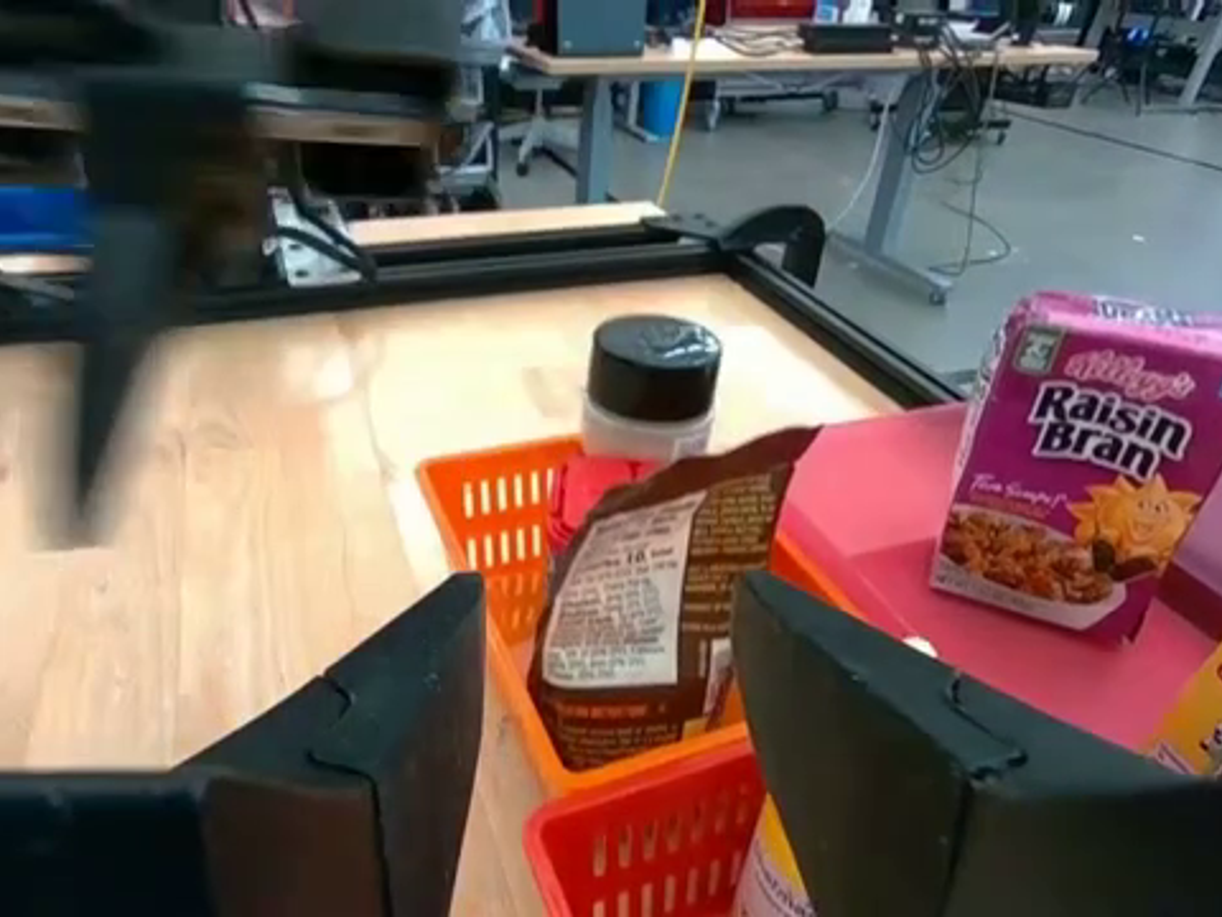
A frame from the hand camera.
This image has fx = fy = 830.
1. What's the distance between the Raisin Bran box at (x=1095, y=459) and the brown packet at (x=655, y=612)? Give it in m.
0.180
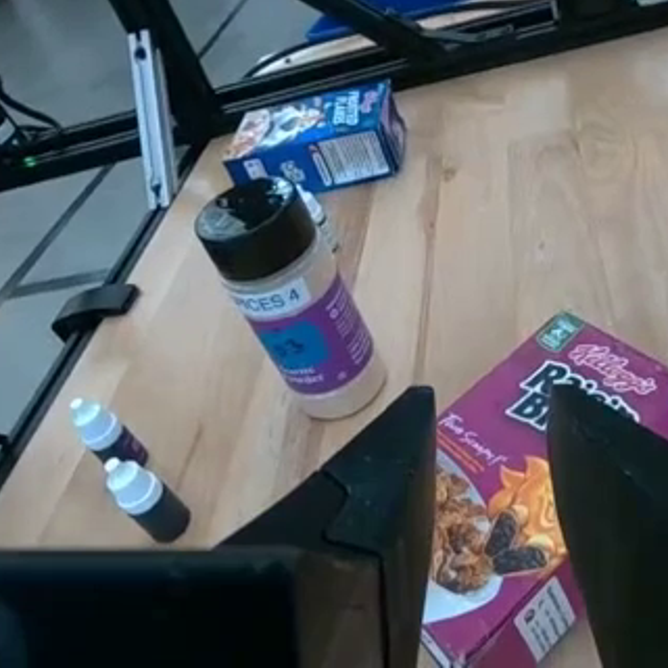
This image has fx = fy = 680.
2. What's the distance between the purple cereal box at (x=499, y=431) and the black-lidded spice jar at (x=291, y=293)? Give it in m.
0.101
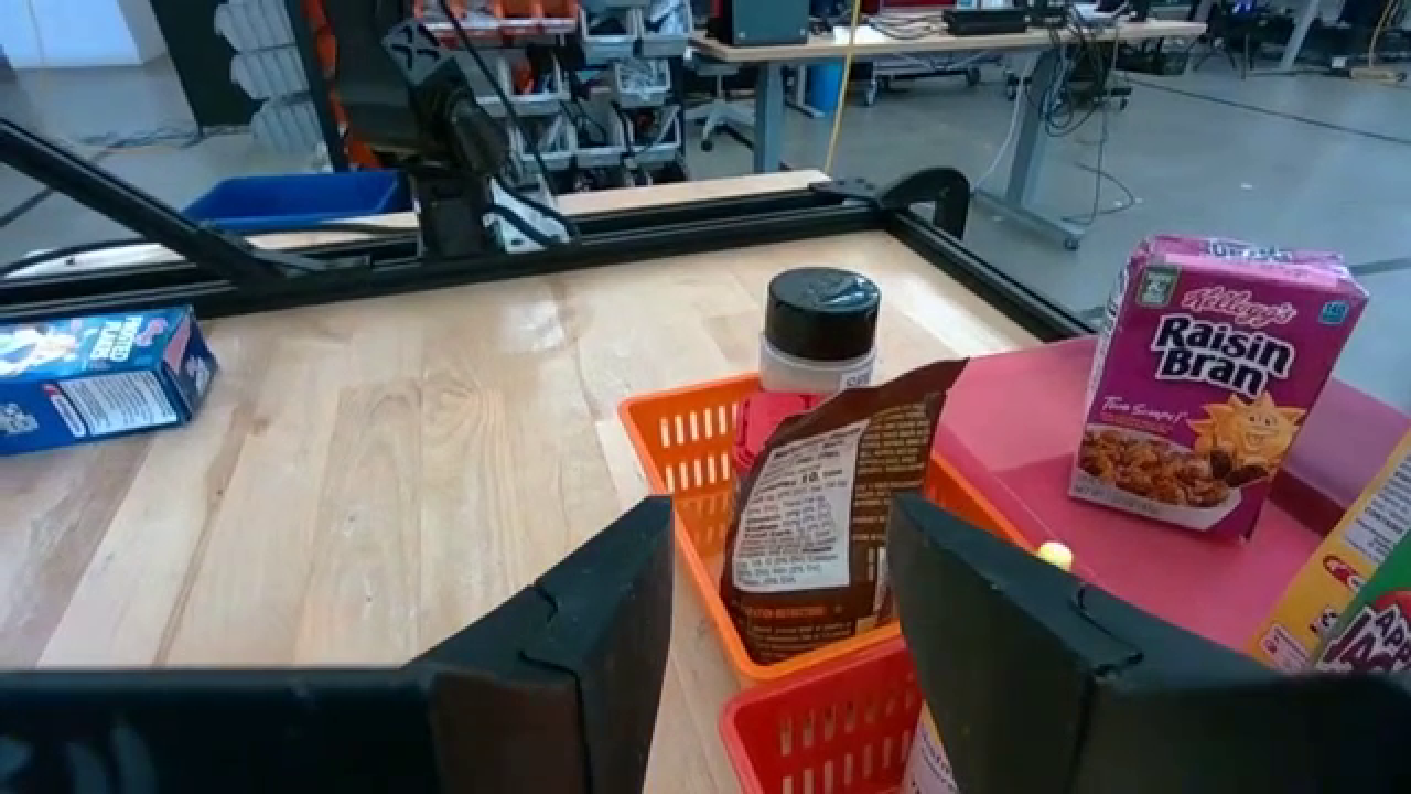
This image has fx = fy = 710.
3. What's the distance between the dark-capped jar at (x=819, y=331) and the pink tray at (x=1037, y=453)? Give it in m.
0.170
